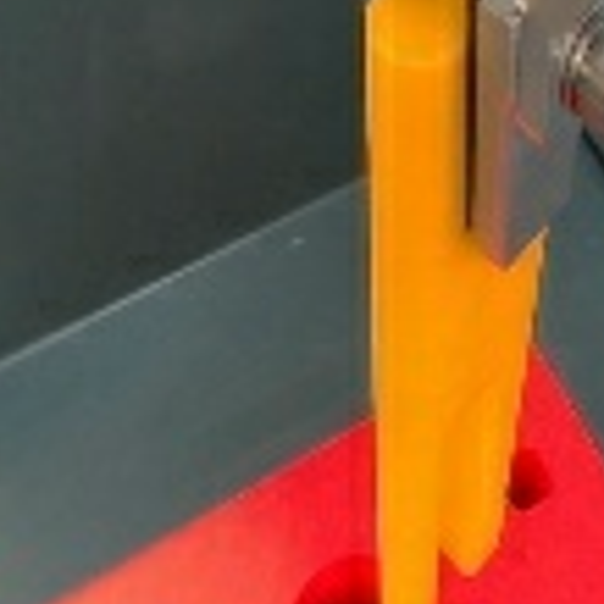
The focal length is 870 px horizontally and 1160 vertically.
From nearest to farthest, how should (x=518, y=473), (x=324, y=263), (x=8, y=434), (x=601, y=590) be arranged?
(x=601, y=590), (x=518, y=473), (x=8, y=434), (x=324, y=263)

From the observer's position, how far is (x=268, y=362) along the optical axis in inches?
16.50

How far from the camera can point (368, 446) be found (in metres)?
0.332

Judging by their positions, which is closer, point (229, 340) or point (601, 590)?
point (601, 590)

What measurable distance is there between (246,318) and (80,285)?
8.0cm

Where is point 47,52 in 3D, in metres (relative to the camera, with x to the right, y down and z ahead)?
(-0.106, -0.079, 0.385)

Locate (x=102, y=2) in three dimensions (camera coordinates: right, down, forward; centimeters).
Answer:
(-8.3, -9.5, 38.5)

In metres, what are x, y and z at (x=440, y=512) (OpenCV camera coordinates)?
(0.035, 0.040, 0.215)

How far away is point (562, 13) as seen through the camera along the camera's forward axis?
11.4 centimetres

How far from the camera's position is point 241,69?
42.0 centimetres

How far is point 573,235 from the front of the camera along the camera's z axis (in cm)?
44.0

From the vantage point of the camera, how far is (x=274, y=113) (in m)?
0.436

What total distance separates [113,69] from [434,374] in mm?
271

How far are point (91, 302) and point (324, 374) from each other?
118 millimetres

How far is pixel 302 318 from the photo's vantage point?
0.429 m

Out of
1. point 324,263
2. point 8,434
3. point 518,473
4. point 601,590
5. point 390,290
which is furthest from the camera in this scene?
point 324,263

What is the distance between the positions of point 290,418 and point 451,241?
26.2 centimetres

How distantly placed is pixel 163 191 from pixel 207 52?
0.182ft

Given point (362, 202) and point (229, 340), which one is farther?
point (362, 202)

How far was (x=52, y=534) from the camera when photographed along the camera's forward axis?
386mm

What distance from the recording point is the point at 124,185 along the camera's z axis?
16.62 inches

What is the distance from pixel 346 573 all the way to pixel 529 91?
0.722 feet

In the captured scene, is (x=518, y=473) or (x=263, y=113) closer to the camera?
(x=518, y=473)
